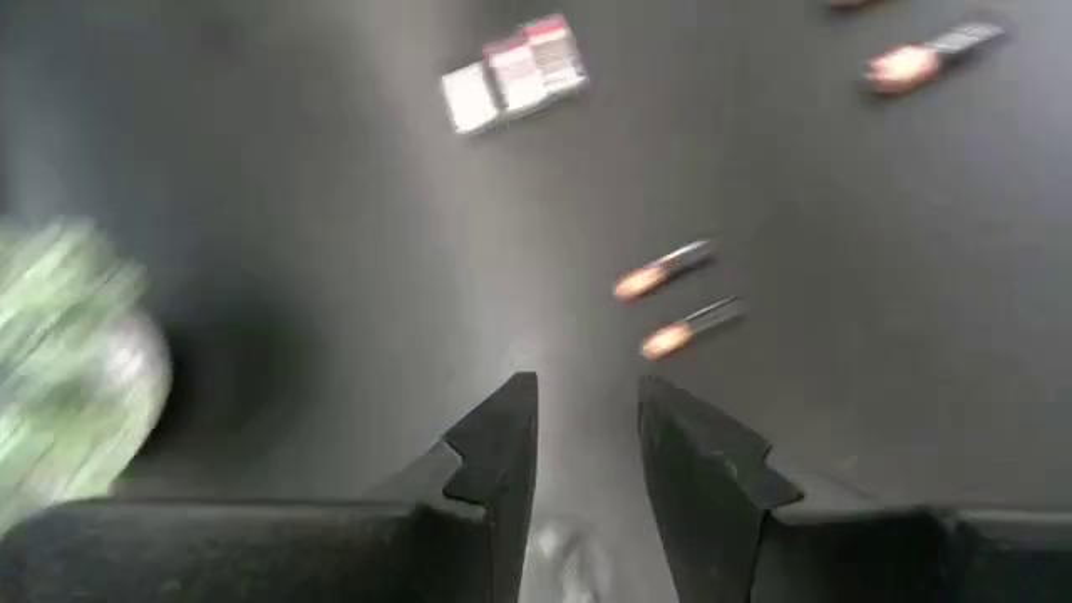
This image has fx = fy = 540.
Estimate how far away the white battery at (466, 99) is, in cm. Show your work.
Real size ≈ 2.4 cm
Endpoints: (447, 106), (491, 91)
Apparent size = √((491 − 447)² + (106 − 91)²) = 46 px
Distance = focal length × real size / apparent size = 540 × 2.4 / 46 = 28.2 cm
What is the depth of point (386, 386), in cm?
27.2
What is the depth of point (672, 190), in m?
0.259
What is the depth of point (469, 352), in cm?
26.6
